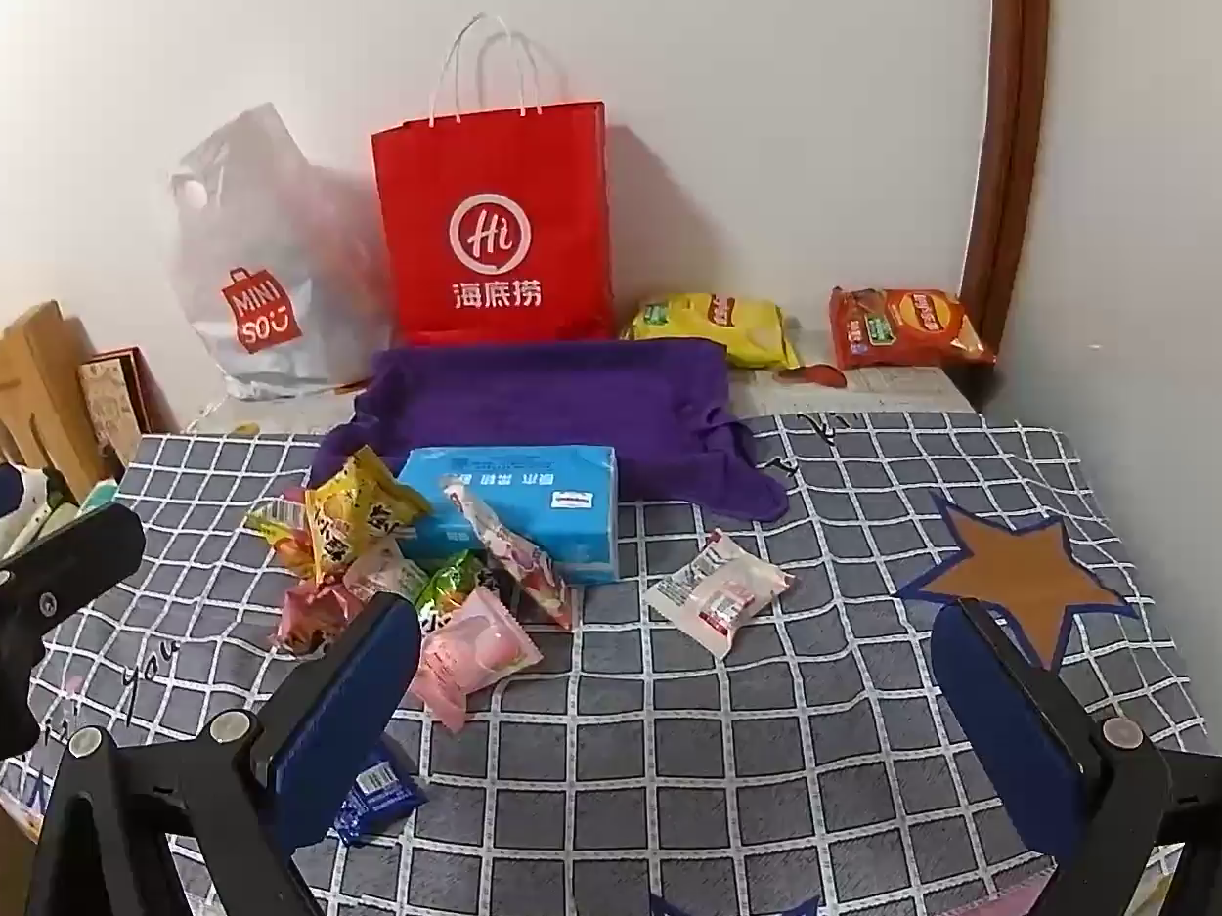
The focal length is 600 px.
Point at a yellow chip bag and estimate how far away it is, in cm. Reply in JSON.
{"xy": [749, 328], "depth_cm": 64.8}
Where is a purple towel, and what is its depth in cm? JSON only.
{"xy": [651, 399], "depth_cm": 57.2}
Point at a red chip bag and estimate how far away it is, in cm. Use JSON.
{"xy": [879, 328], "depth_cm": 65.8}
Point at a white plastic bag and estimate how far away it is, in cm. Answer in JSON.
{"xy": [282, 262], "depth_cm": 49.8}
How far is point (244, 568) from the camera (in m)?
0.372
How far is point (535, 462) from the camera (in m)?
0.402
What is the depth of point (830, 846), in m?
0.236
